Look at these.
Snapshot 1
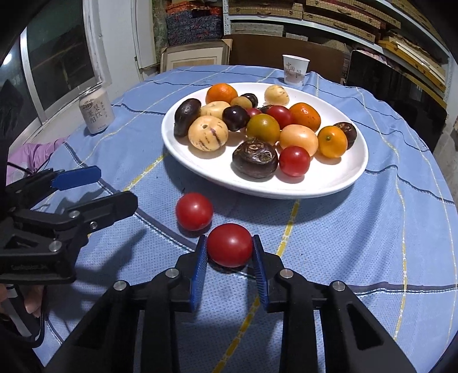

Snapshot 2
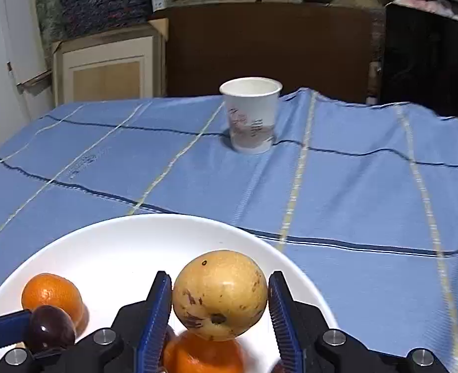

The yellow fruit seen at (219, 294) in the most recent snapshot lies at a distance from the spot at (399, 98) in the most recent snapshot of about 115.7cm.
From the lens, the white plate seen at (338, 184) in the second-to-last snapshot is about 12.4cm away.
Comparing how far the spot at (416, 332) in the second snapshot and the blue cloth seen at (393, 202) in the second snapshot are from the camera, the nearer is the spot at (416, 332) in the second snapshot.
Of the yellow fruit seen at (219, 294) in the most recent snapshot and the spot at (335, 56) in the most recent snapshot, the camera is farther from the spot at (335, 56) in the most recent snapshot.
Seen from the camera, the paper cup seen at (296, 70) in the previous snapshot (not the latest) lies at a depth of 34.6cm.
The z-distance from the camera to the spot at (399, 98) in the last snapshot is 99.2cm.
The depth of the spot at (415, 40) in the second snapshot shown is 84.7cm.
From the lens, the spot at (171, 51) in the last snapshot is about 118.9cm away.
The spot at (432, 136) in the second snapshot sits 40.0cm from the camera.
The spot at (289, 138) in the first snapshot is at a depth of 16.9cm.
